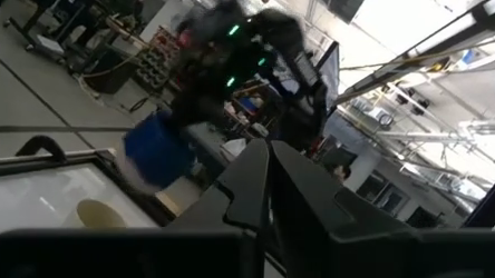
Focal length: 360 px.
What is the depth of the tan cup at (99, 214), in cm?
45.0
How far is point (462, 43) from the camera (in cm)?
243.2
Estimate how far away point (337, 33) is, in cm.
482.0
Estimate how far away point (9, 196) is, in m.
0.54
